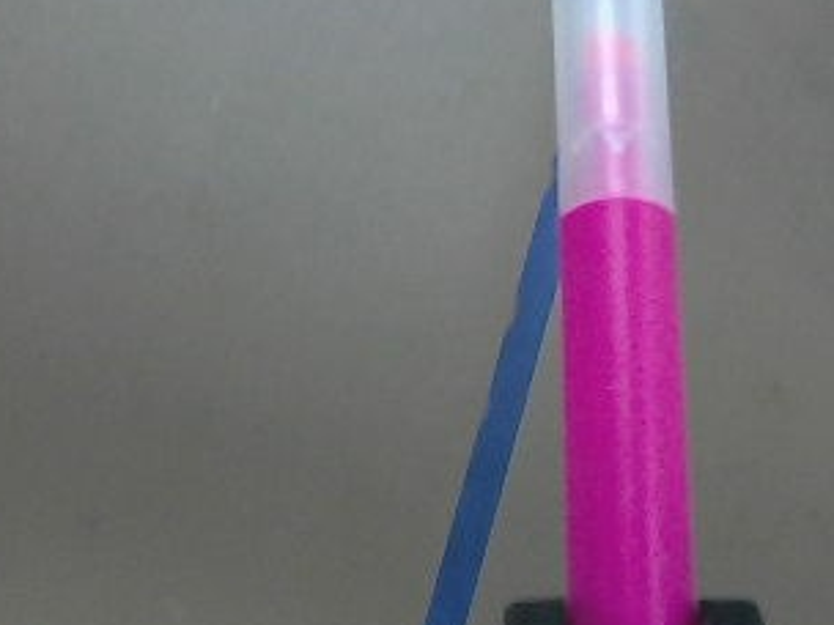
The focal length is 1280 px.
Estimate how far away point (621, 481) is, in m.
0.156
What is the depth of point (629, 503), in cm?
15.5
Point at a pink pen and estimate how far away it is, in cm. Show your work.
Location: (632, 585)
Opposite edges: (567, 422), (685, 417)
Span in the image = √((685 - 567)² + (422 - 417)²) = 118 px
Physical span ≈ 1.5 cm
Depth = focal length · physical span / span in the image = 1280 · 1.5 / 118 = 16.3 cm
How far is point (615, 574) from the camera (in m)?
0.152
